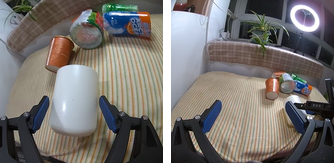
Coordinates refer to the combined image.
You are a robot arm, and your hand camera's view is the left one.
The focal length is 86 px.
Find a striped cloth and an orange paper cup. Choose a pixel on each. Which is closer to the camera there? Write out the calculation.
Striped cloth: at (138, 79), depth ~ 12.1 cm
Orange paper cup: at (60, 52), depth ~ 19.8 cm
Compare the depths: 12.1 < 19.8
Answer: striped cloth
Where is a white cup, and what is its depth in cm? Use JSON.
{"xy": [74, 101], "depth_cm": 9.6}
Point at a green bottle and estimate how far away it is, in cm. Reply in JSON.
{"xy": [119, 7], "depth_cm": 16.3}
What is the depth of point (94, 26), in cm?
15.6
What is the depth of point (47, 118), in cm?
18.1
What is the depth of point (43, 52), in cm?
36.9
